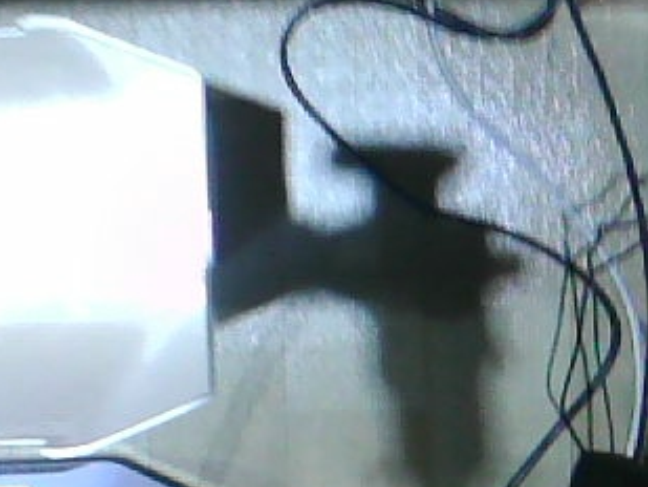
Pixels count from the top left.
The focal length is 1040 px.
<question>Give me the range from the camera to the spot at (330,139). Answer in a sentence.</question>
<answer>I'd say 0.878 m.</answer>
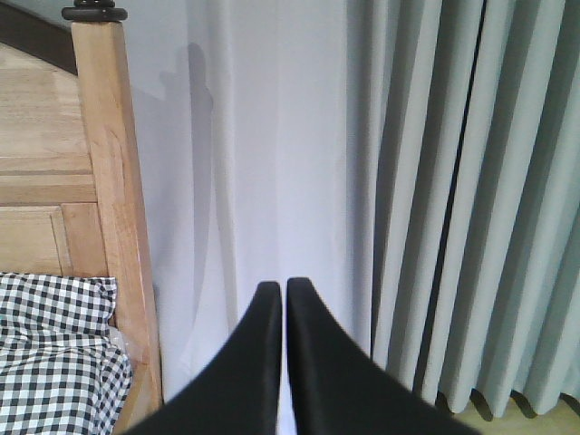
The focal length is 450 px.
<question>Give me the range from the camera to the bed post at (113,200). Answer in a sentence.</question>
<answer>I'd say 0.775 m.</answer>
